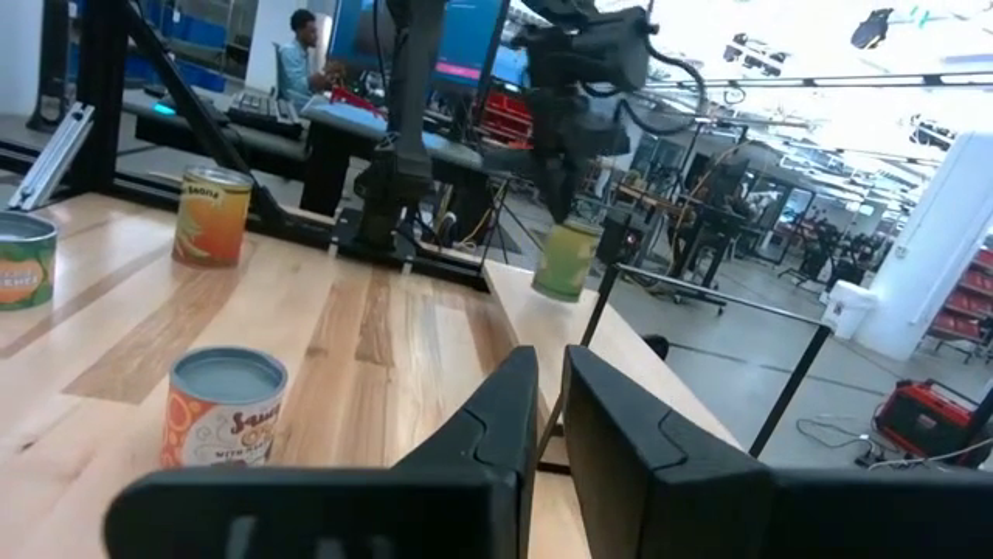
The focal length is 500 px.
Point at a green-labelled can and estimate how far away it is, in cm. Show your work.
Location: (574, 238)
Opposite edges: (553, 296), (579, 222)
Size in the image = sqrt((579 - 553)**2 + (296 - 222)**2) = 78 px
Actual size ~ 11.1 cm
Distance from the camera = focal length * actual size / size in the image = 500 * 11.1 / 78 = 71.2 cm
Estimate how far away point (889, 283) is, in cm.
427.2
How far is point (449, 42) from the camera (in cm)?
109.3
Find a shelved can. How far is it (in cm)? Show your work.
Location: (214, 196)
Opposite edges: (203, 266), (220, 168)
Size in the image = sqrt((220 - 203)**2 + (266 - 168)**2) = 99 px
Actual size ~ 11.6 cm
Distance from the camera = focal length * actual size / size in the image = 500 * 11.6 / 99 = 58.6 cm
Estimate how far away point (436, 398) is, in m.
0.475
